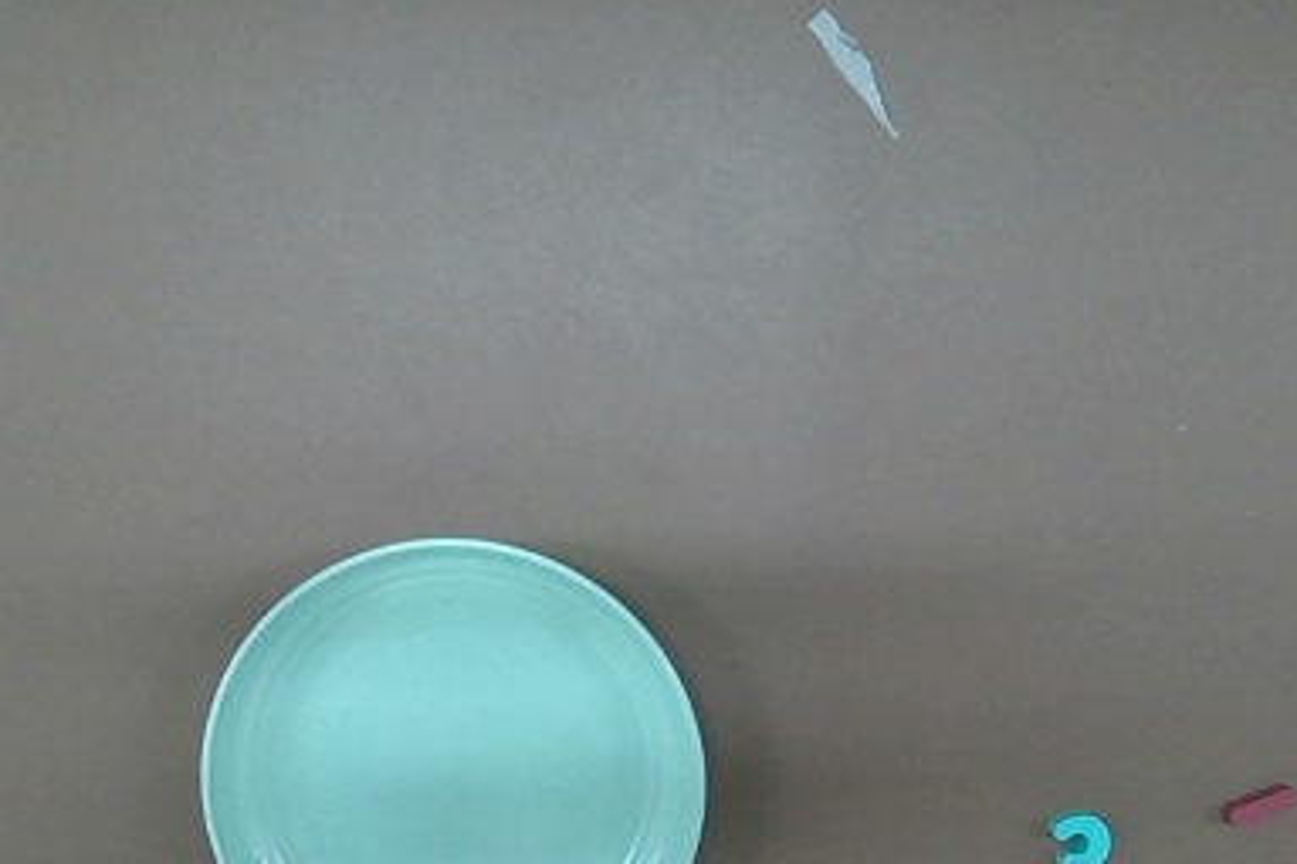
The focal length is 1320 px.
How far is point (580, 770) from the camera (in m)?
0.53
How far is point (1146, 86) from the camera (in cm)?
48.5
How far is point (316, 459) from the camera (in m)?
0.52
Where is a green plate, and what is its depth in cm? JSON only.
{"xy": [455, 770], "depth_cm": 53.2}
